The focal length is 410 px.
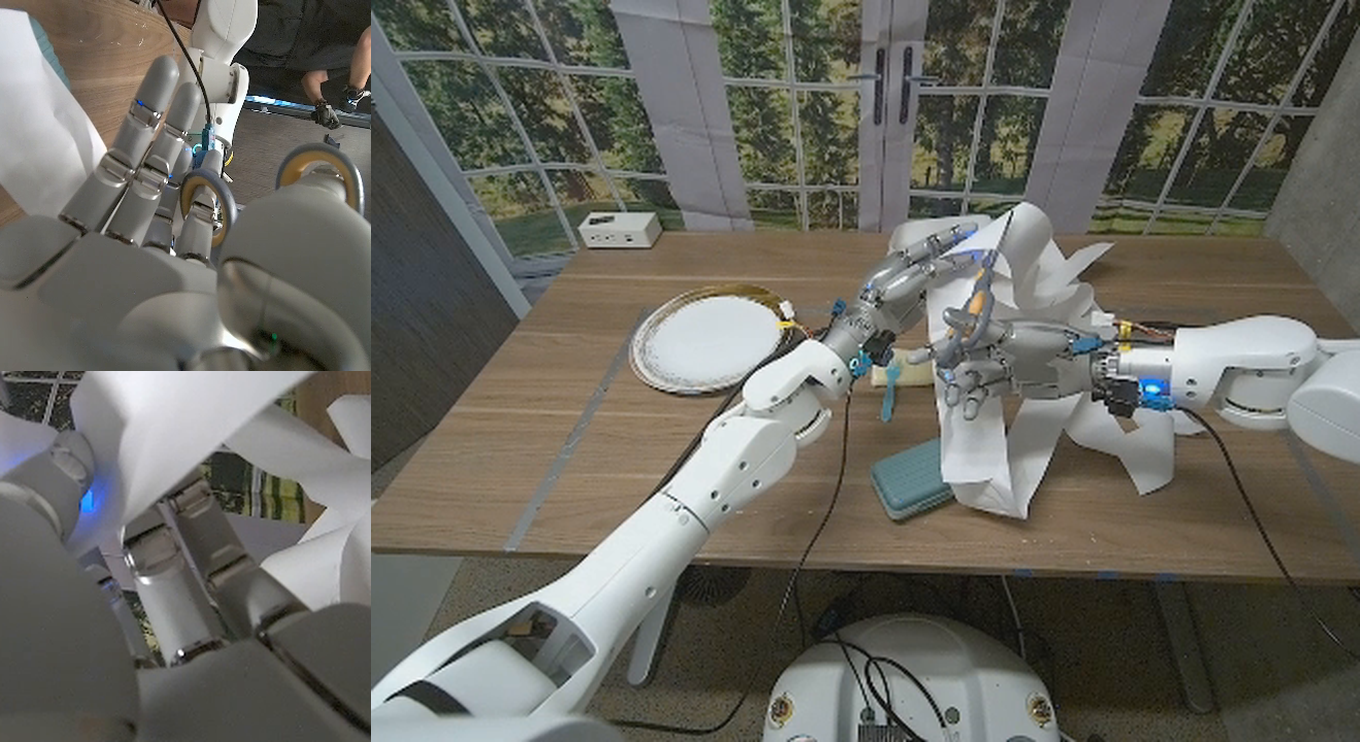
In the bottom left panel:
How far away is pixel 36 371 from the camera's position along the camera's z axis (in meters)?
0.828

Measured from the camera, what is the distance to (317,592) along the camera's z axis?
1.335 feet

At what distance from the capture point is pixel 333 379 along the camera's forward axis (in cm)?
63.3

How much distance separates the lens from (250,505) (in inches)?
27.68
